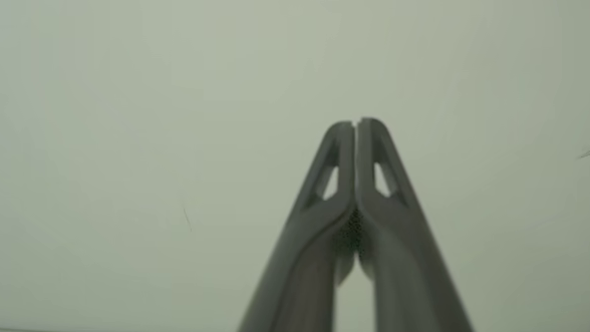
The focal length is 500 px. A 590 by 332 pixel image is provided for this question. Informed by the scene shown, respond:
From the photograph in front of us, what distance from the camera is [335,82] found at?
755mm

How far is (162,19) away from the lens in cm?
73.3

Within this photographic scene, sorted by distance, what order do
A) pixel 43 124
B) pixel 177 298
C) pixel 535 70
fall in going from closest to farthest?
pixel 535 70, pixel 43 124, pixel 177 298

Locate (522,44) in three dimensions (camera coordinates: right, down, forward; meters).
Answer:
(0.324, -0.174, 0.684)

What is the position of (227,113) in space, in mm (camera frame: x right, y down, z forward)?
(-108, -85, 809)

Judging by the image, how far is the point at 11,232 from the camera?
1.00 m

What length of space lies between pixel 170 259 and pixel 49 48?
440 millimetres

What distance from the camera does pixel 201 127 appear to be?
32.73 inches

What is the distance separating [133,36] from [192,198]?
0.30 metres

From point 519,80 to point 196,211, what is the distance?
0.59 metres

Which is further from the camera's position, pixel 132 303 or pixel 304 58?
pixel 132 303

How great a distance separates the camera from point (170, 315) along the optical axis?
1.09m

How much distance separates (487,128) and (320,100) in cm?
26.7

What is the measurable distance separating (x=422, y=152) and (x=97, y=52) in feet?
1.74

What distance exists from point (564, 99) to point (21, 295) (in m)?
1.12

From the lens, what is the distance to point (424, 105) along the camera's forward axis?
75.7cm

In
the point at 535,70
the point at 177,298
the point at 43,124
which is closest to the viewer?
the point at 535,70

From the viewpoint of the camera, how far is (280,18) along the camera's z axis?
0.71m

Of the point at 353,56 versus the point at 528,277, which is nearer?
the point at 353,56

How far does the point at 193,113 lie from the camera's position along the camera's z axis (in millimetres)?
817

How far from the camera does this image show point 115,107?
819 millimetres

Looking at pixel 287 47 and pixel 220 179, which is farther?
pixel 220 179

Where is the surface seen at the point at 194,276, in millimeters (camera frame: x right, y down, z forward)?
(-200, 219, 1016)
